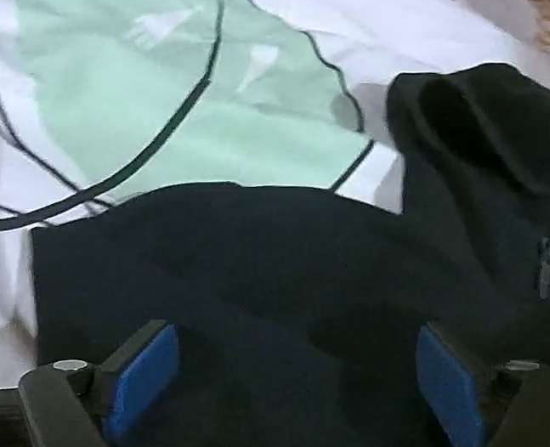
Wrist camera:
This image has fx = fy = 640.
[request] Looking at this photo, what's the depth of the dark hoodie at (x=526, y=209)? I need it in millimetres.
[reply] 347 mm from the camera.
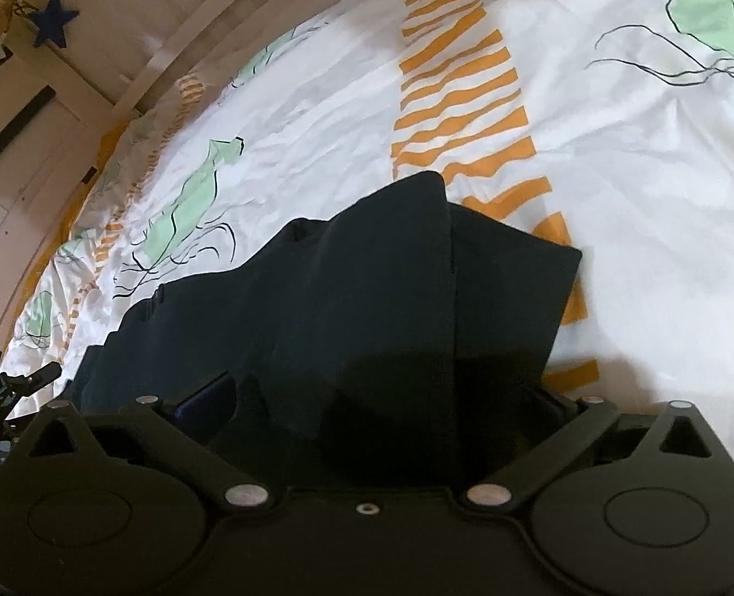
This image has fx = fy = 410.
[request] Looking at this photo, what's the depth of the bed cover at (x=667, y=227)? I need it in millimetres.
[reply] 105 mm from the camera.
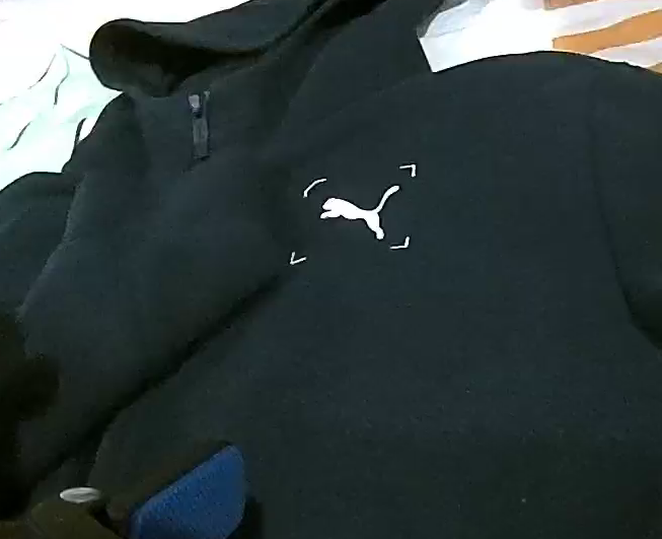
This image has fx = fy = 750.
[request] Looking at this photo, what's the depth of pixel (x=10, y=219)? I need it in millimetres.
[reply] 360 mm from the camera.
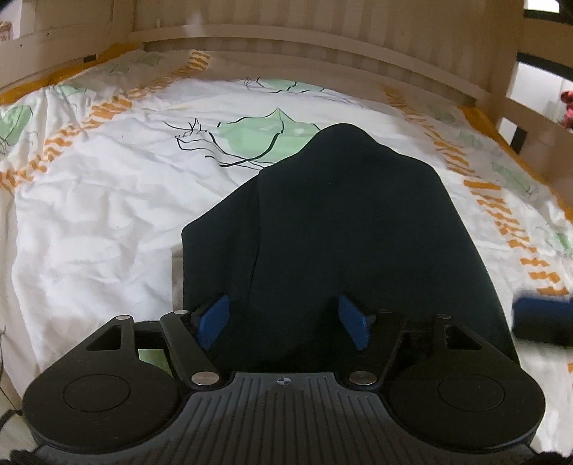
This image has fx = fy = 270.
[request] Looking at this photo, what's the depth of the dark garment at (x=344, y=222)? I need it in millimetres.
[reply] 150 mm from the camera.
